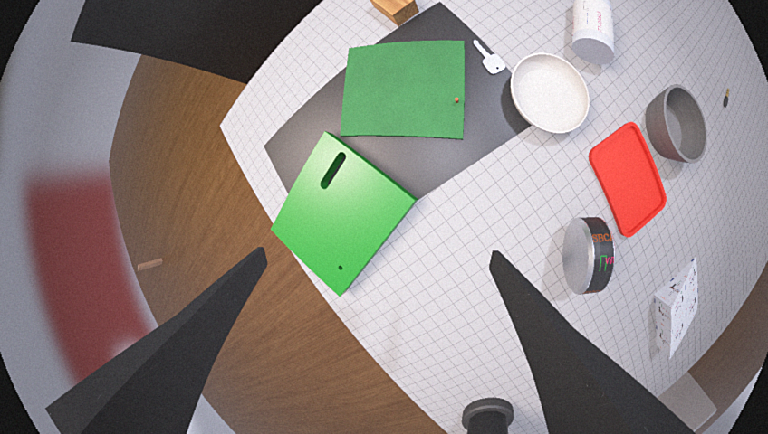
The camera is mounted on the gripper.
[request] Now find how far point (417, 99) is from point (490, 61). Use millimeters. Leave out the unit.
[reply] 108
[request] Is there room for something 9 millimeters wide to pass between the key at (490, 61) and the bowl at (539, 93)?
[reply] Yes.
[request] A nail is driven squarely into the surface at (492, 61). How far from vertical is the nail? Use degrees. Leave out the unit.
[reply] 0
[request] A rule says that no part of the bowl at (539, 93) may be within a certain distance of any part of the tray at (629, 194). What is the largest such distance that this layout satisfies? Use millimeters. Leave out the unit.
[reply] 39
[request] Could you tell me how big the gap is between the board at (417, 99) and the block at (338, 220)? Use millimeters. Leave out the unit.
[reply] 5
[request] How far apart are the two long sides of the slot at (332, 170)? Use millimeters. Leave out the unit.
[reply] 14
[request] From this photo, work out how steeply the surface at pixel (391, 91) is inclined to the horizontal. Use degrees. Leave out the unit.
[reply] 0
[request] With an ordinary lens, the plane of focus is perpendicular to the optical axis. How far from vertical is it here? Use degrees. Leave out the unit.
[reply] 70
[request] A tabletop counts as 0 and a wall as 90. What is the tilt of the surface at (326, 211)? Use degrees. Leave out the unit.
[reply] 0
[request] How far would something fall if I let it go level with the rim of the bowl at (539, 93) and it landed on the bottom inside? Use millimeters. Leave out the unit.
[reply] 23
